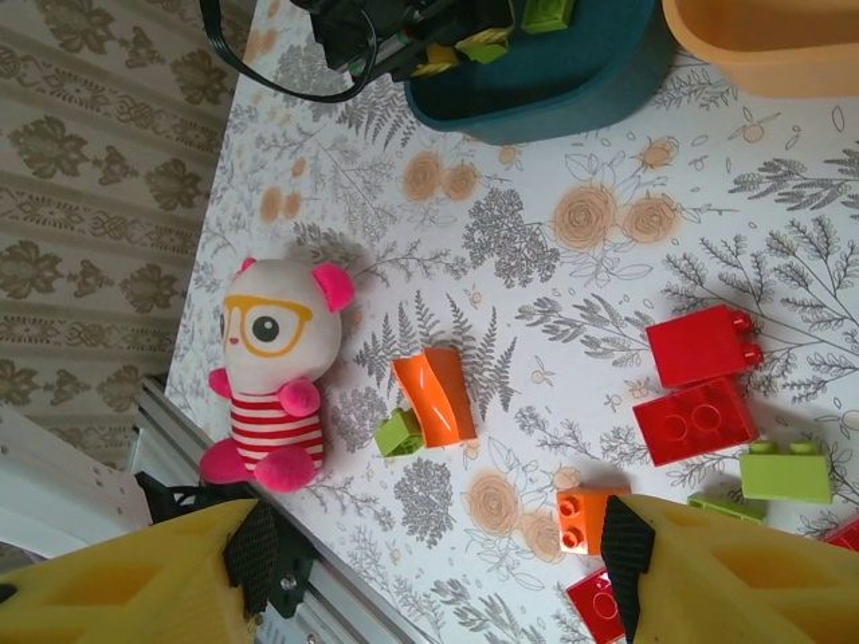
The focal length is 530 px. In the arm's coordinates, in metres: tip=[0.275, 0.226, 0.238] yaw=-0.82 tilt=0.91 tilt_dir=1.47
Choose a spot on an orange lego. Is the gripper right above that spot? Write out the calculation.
Orange lego: at (580, 503)
Spot straight below the gripper: (714, 455)
Gap right in the picture ≈ -0.067 m
Gap up in the picture ≈ -0.026 m
Picture right, in the arm's axes = (cos(yaw), sin(yaw)) = (cos(-0.82), sin(-0.82)) = (0.682, -0.731)
Picture up, in the arm's axes = (-sin(yaw), cos(yaw)) = (0.731, 0.682)
Move = gap right × picture right + gap up × picture up = -0.067 × (0.682, -0.731) + (-0.026) × (0.731, 0.682) = (-0.065, 0.031) m
Goal = tip + move = (0.275, 0.226) + (-0.065, 0.031) = (0.210, 0.257) m
Distance to move = √((-0.065)² + 0.031²) = 0.072 m
Lined up (within 0.02 m)? 0.072 ≥ 0.02, so no
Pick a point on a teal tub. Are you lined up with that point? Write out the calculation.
Teal tub: at (520, 90)
Spot straight below the gripper: (714, 455)
Gap right in the picture ≈ -0.098 m
Gap up in the picture ≈ 0.243 m
Picture right, in the arm's axes = (cos(yaw), sin(yaw)) = (cos(-0.82), sin(-0.82)) = (0.682, -0.731)
Picture up, in the arm's axes = (-sin(yaw), cos(yaw)) = (0.731, 0.682)
Move = gap right × picture right + gap up × picture up = -0.098 × (0.682, -0.731) + 0.243 × (0.731, 0.682) = (0.111, 0.237) m
Goal = tip + move = (0.275, 0.226) + (0.111, 0.237) = (0.386, 0.463) m
Distance to move = √(0.111² + 0.237²) = 0.262 m
Lined up (within 0.02 m)? 0.262 ≥ 0.02, so no
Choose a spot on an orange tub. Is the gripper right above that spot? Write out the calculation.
Orange tub: at (749, 39)
Spot straight below the gripper: (714, 455)
Gap right in the picture ≈ 0.038 m
Gap up in the picture ≈ 0.211 m
Picture right, in the arm's axes = (cos(yaw), sin(yaw)) = (cos(-0.82), sin(-0.82)) = (0.682, -0.731)
Picture up, in the arm's axes = (-sin(yaw), cos(yaw)) = (0.731, 0.682)
Move = gap right × picture right + gap up × picture up = 0.038 × (0.682, -0.731) + 0.211 × (0.731, 0.682) = (0.180, 0.116) m
Goal = tip + move = (0.275, 0.226) + (0.180, 0.116) = (0.455, 0.342) m
Distance to move = √(0.180² + 0.116²) = 0.214 m
Lined up (within 0.02 m)? 0.214 ≥ 0.02, so no
